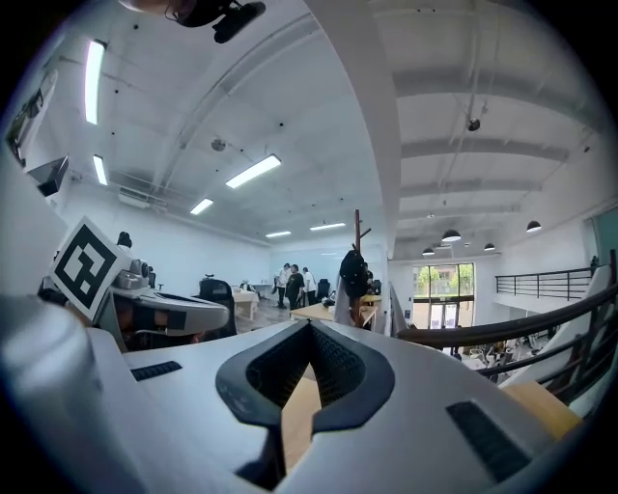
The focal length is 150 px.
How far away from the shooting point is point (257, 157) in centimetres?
266.7

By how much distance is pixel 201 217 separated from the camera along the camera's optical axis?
4059 millimetres

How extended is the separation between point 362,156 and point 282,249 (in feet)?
15.033

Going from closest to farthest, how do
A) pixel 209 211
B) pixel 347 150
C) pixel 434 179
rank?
1. pixel 347 150
2. pixel 434 179
3. pixel 209 211

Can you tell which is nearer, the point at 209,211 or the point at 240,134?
the point at 240,134

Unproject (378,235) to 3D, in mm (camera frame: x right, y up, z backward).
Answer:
(2469, 445, -4952)

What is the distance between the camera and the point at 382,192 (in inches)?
55.10

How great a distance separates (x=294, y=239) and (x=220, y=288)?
4.834 meters

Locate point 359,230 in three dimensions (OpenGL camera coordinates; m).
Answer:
(0.337, 0.122, -0.944)

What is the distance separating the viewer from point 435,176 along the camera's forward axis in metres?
2.818

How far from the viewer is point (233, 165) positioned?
2780 millimetres

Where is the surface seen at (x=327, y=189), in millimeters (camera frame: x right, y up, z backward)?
(507, 1647, -3886)

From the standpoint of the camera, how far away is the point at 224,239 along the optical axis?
4.962m

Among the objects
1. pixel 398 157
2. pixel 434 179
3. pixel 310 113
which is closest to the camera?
pixel 398 157

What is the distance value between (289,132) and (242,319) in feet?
13.982

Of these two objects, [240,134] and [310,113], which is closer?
[310,113]

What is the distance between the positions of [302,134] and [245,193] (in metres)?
2.520

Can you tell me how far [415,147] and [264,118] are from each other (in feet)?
9.639

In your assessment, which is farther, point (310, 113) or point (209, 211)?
point (209, 211)

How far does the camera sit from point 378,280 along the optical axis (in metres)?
5.121

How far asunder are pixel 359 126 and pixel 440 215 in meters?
4.273

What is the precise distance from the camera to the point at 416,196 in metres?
3.456

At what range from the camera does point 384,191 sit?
4.529 feet
